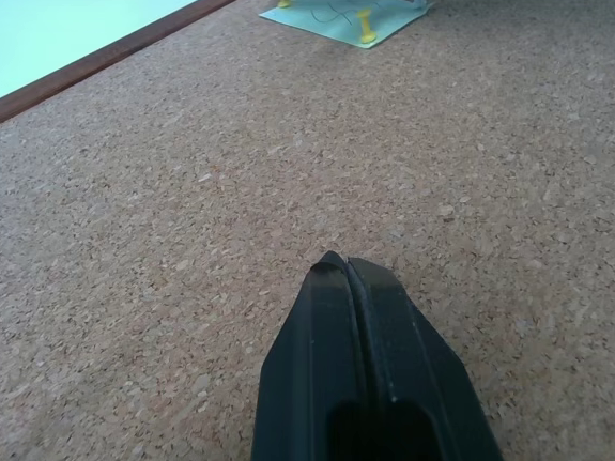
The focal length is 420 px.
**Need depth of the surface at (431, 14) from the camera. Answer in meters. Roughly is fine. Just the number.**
0.20

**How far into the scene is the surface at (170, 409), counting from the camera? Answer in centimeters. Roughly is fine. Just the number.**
9

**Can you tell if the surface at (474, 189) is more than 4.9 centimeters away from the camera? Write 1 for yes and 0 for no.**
1

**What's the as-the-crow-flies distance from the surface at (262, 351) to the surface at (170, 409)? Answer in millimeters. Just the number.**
23

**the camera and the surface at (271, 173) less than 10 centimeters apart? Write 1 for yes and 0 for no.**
0

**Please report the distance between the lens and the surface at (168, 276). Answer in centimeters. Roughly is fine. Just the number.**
12

